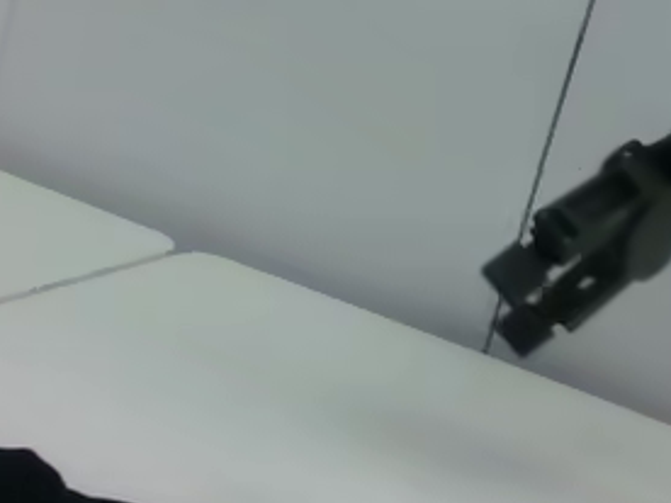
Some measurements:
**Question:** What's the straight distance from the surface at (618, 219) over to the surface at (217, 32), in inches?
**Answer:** 14.7

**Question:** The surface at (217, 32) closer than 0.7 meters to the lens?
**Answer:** no

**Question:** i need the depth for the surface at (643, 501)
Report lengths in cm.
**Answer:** 71.4

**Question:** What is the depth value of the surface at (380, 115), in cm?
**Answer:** 88.8

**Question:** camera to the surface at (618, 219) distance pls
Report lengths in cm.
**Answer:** 60.9

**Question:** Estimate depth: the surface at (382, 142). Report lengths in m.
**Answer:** 0.890

